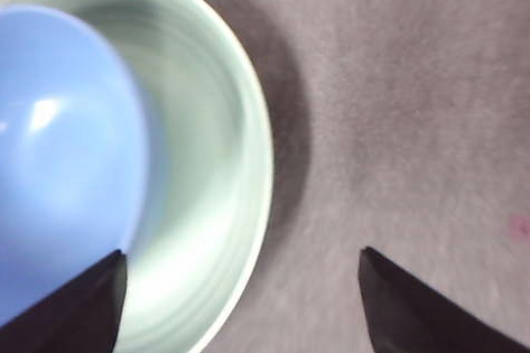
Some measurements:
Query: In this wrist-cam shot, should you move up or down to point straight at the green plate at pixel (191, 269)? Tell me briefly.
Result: Down.
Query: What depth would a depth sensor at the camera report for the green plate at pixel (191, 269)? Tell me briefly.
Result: Roughly 0.225 metres.
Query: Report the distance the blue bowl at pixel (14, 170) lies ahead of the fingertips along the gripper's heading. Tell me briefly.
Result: Roughly 0.138 metres.
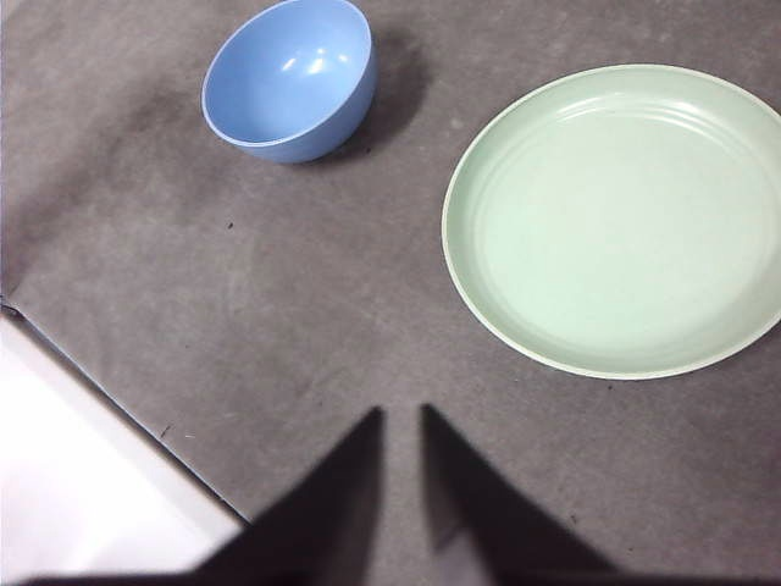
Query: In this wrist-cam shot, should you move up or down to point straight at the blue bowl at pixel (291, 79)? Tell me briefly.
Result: Up.
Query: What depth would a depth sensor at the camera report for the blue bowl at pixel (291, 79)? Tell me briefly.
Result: Roughly 0.452 metres.
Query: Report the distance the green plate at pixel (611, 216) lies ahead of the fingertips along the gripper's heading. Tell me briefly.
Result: Roughly 0.222 metres.
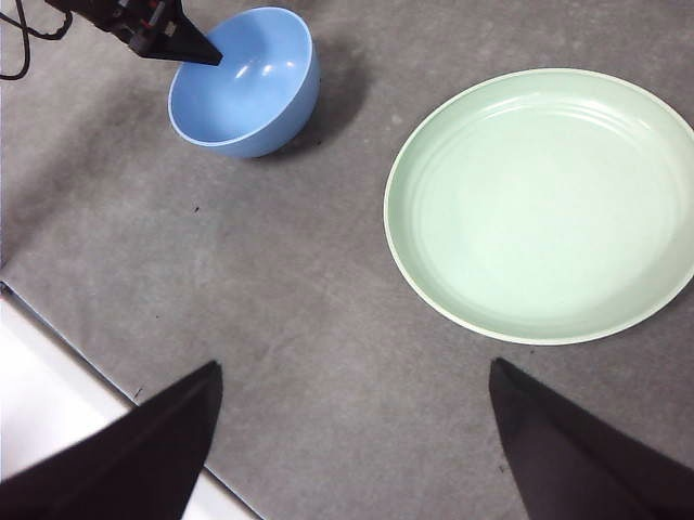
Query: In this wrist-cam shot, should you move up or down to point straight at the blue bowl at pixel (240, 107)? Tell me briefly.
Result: Up.
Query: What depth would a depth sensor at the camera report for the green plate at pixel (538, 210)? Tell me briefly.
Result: Roughly 0.334 metres.
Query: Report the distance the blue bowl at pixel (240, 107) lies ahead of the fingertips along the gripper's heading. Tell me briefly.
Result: Roughly 0.361 metres.
